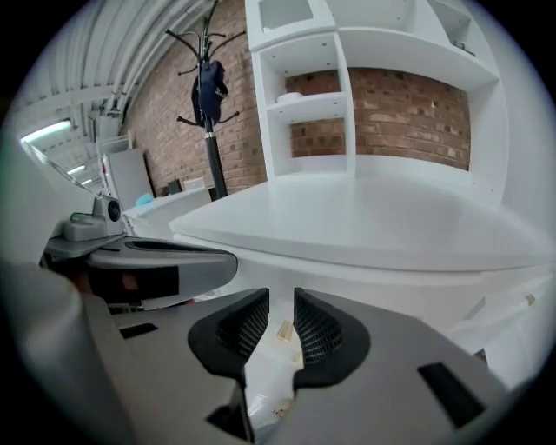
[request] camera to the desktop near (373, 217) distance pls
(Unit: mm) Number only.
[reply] 132
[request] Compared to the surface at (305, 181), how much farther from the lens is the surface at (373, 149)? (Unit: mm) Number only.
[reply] 125
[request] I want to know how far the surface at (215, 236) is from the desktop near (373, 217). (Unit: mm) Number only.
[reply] 183
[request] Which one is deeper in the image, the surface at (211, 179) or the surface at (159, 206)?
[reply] surface at (211, 179)
